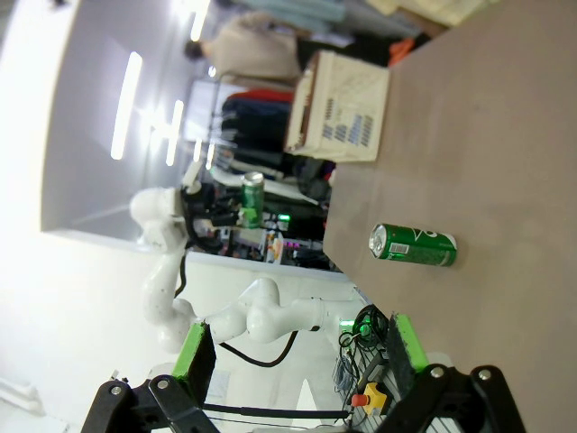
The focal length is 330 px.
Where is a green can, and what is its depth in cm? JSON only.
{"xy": [391, 243], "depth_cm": 43.0}
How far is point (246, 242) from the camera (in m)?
3.617
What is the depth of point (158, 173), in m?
3.842
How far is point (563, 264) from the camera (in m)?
0.256
